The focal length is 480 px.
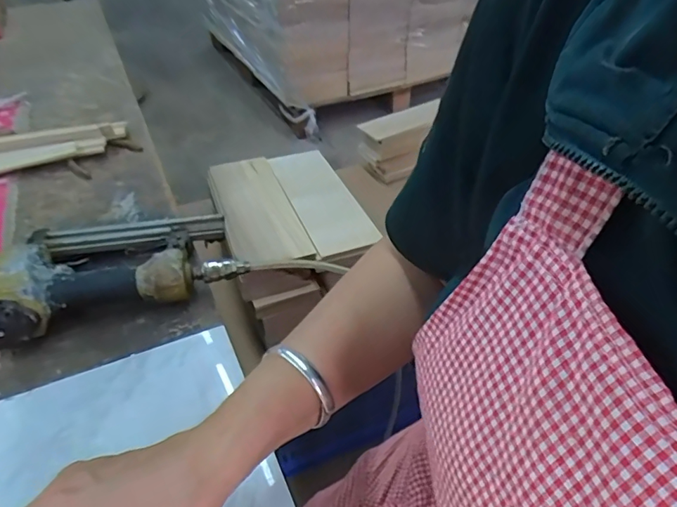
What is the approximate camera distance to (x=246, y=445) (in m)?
0.27

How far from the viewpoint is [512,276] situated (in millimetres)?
189

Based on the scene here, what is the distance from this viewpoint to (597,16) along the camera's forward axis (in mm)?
167

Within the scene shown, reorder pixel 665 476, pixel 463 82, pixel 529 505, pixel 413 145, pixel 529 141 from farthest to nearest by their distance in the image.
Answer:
pixel 413 145
pixel 463 82
pixel 529 141
pixel 529 505
pixel 665 476

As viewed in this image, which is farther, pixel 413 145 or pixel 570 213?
pixel 413 145

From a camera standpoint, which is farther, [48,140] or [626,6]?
[48,140]

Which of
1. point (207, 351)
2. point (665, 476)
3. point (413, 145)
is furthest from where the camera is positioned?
point (413, 145)

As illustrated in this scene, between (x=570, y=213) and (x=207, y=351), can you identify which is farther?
(x=207, y=351)

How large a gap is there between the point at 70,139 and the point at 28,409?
17.19 inches

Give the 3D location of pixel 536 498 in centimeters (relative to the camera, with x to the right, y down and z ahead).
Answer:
(6.3, 7.9, 15.4)

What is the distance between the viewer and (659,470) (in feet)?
0.42

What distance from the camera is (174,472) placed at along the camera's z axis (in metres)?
0.26

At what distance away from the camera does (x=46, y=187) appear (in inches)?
26.24

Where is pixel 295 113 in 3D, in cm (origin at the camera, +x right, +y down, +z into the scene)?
(-18.0, -59.1, 204.0)

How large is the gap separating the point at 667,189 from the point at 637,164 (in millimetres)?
11

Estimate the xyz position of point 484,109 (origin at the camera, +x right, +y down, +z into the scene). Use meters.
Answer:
(0.068, -0.068, 0.226)

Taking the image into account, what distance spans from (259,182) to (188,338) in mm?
395

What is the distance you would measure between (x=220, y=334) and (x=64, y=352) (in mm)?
153

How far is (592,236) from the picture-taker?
166 mm

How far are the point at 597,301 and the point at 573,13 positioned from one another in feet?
0.36

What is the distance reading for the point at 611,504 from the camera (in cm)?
13.4

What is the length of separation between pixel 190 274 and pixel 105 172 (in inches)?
12.12

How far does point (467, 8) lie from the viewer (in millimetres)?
2280
